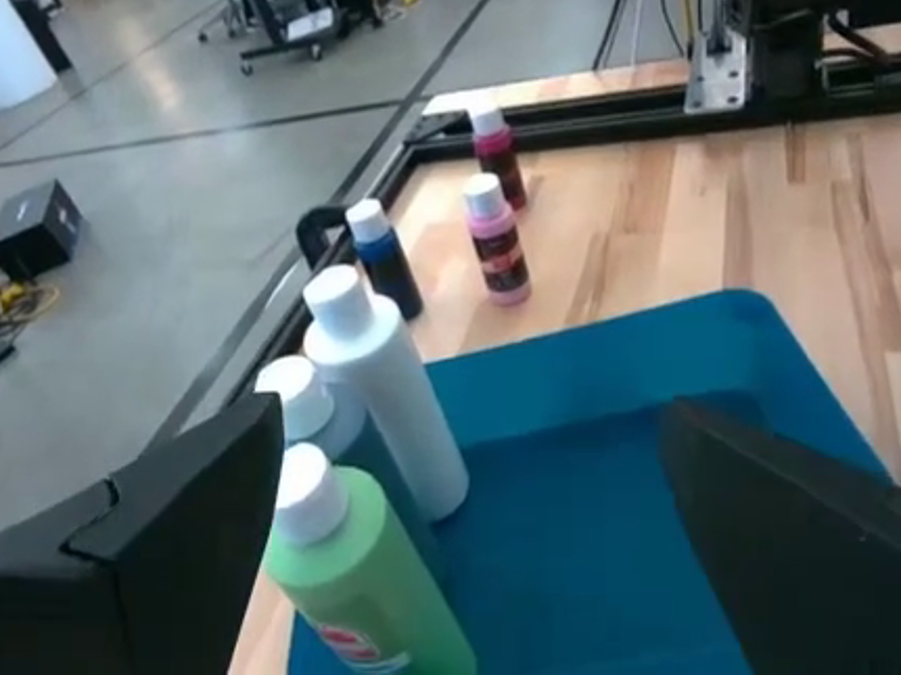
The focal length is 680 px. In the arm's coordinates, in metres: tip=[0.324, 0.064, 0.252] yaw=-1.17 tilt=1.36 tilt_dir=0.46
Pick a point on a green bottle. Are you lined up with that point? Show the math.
Green bottle: pixel (343, 561)
Spot straight below the gripper: below the image
Error right in the image ≈ -0.064 m
Error up in the image ≈ 0.063 m
Image right, in the arm's axes = (cos(yaw), sin(yaw)) = (cos(-1.17), sin(-1.17)) = (0.390, -0.921)
Image up, in the arm's axes = (-sin(yaw), cos(yaw)) = (0.921, 0.390)
Move = error right × image right + error up × image up = -0.064 × (0.390, -0.921) + 0.063 × (0.921, 0.390) = (0.033, 0.084) m
Target = tip + move = (0.324, 0.064) + (0.033, 0.084) = (0.357, 0.148) m
Length of the move = √(0.033² + 0.084²) = 0.090 m
Lined up (within 0.02 m)? 0.090 ≥ 0.02, so no
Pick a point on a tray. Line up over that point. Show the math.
Tray: pixel (580, 594)
Spot straight below the gripper: below the image
Error right in the image ≈ 0.008 m
Error up in the image ≈ 0.122 m
Image right, in the arm's axes = (cos(yaw), sin(yaw)) = (cos(-1.17), sin(-1.17)) = (0.390, -0.921)
Image up, in the arm's axes = (-sin(yaw), cos(yaw)) = (0.921, 0.390)
Move = error right × image right + error up × image up = 0.008 × (0.390, -0.921) + 0.122 × (0.921, 0.390) = (0.115, 0.040) m
Target = tip + move = (0.324, 0.064) + (0.115, 0.040) = (0.439, 0.104) m
Length of the move = √(0.115² + 0.040²) = 0.122 m
Lined up before moving (within 0.02 m)? 0.122 ≥ 0.02, so no
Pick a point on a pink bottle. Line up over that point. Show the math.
Pink bottle: pixel (492, 222)
Spot straight below the gripper: below the image
Error right in the image ≈ 0.007 m
Error up in the image ≈ 0.354 m
Image right, in the arm's axes = (cos(yaw), sin(yaw)) = (cos(-1.17), sin(-1.17)) = (0.390, -0.921)
Image up, in the arm's axes = (-sin(yaw), cos(yaw)) = (0.921, 0.390)
Move = error right × image right + error up × image up = 0.007 × (0.390, -0.921) + 0.354 × (0.921, 0.390) = (0.329, 0.132) m
Target = tip + move = (0.324, 0.064) + (0.329, 0.132) = (0.653, 0.196) m
Length of the move = √(0.329² + 0.132²) = 0.354 m
Lined up before moving (within 0.02 m)? 0.354 ≥ 0.02, so no
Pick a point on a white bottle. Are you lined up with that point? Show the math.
White bottle: pixel (360, 350)
Spot straight below the gripper: below the image
Error right in the image ≈ -0.063 m
Error up in the image ≈ 0.169 m
Image right, in the arm's axes = (cos(yaw), sin(yaw)) = (cos(-1.17), sin(-1.17)) = (0.390, -0.921)
Image up, in the arm's axes = (-sin(yaw), cos(yaw)) = (0.921, 0.390)
Move = error right × image right + error up × image up = -0.063 × (0.390, -0.921) + 0.169 × (0.921, 0.390) = (0.131, 0.124) m
Target = tip + move = (0.324, 0.064) + (0.131, 0.124) = (0.455, 0.188) m
Length of the move = √(0.131² + 0.124²) = 0.180 m
Lined up (within 0.02 m)? 0.180 ≥ 0.02, so no
